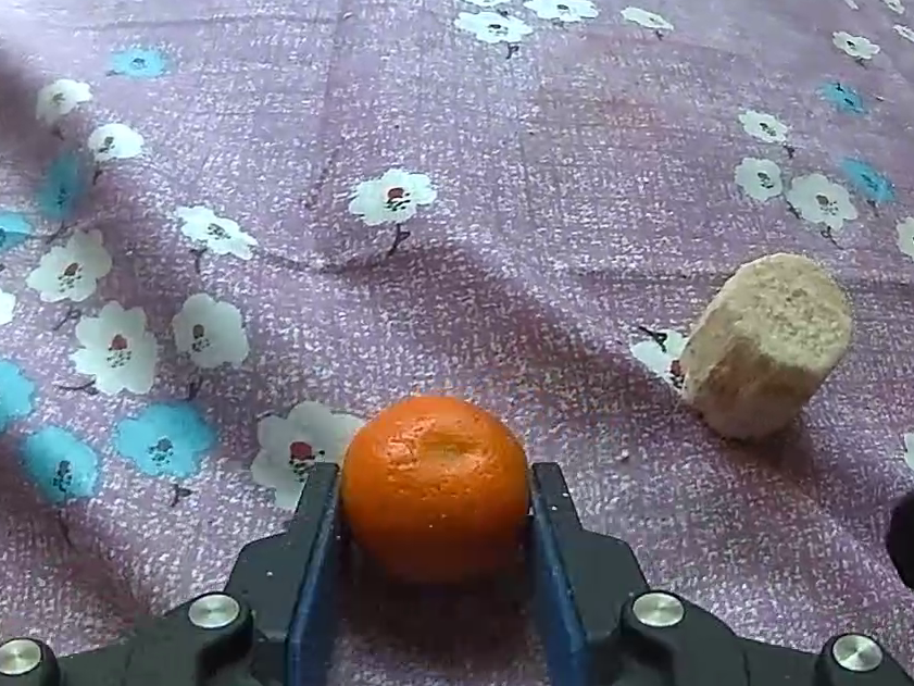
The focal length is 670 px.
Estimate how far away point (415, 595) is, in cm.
11.9
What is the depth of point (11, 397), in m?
0.126
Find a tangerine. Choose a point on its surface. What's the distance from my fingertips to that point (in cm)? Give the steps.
Where the fingertips would meet: at (435, 483), depth ≈ 13.1 cm
Tangerine: at (435, 479), depth ≈ 10.5 cm
Forward = object depth − fingertip depth = 10.5 − 13.1 = -2.6 cm
Right of the fingertips ≈ 0.0 cm
Down from the fingertips ≈ -0.7 cm
Distance = √(forward² + right² + down²) = √((-2.6)² + 0.0² + (-0.7)²) = 2.7 cm
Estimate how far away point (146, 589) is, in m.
0.110
